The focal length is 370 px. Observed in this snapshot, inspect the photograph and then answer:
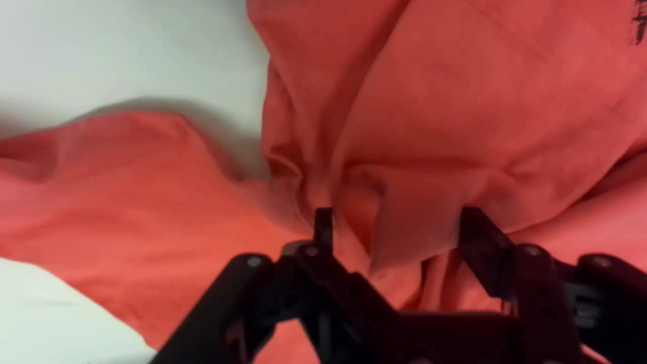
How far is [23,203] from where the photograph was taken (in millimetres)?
180

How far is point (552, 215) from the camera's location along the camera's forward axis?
16.5cm

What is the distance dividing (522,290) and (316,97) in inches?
4.21

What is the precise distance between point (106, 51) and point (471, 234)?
0.175m

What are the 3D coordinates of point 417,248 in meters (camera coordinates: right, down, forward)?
(0.039, 0.028, 0.157)

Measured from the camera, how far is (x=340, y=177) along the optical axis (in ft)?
0.556

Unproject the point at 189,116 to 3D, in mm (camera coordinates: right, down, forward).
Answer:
(-63, -31, 174)

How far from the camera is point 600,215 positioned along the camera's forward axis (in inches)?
6.44

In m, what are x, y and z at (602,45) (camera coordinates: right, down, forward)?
(0.109, -0.054, 0.146)

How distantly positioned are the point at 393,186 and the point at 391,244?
0.025 meters

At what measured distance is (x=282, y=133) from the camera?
0.559ft

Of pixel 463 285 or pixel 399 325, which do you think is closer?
pixel 399 325

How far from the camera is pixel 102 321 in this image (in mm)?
239

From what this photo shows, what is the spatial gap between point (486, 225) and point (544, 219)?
0.135ft

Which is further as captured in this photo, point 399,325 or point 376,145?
point 376,145

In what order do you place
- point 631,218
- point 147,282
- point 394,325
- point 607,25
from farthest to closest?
point 147,282 → point 631,218 → point 607,25 → point 394,325

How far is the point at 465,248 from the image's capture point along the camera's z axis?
0.158 m

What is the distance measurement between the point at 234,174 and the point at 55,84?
0.297 feet

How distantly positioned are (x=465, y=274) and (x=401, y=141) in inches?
2.76

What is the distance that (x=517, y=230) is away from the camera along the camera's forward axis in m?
0.170

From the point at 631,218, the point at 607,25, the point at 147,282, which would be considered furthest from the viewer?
the point at 147,282

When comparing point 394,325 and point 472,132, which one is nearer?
point 394,325

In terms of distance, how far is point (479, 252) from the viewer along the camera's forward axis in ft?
0.478
